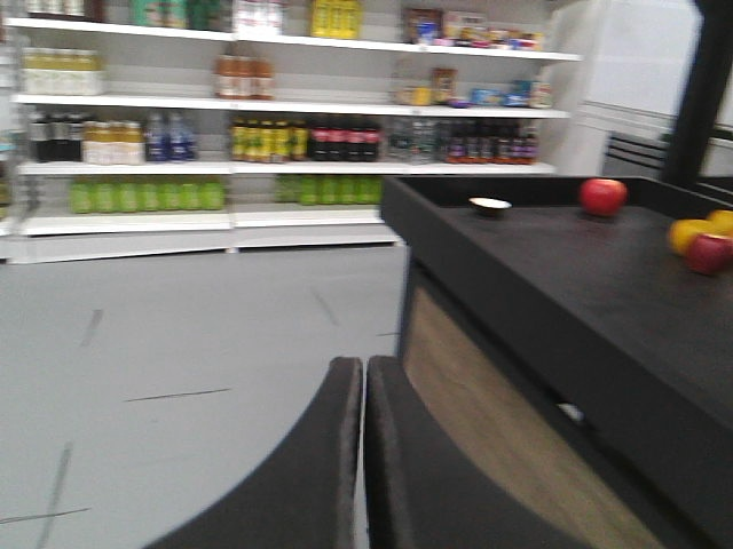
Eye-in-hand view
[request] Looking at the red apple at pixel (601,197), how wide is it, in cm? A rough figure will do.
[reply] 10 cm.
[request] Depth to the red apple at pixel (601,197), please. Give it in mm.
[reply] 1296 mm.
